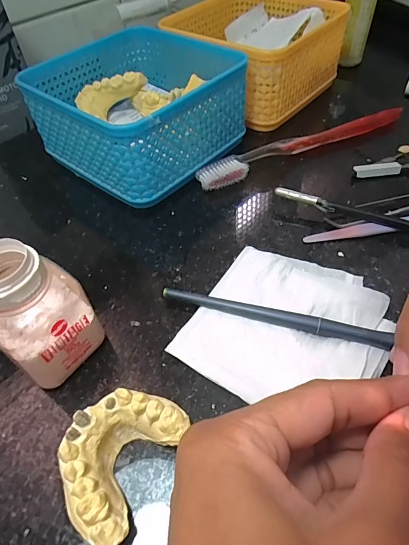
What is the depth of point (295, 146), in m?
0.285
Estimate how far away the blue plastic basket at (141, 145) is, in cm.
29.0
